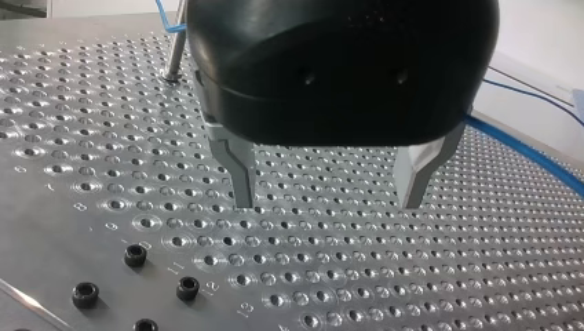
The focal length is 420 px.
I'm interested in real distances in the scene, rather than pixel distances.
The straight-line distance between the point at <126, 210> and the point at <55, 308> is 69 mm.
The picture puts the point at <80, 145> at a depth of 260 mm.
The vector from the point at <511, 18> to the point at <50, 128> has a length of 1374 mm.
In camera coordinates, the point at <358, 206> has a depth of 320 mm.
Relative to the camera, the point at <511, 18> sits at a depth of 1276 mm.
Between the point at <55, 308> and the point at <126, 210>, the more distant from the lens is the point at <126, 210>.
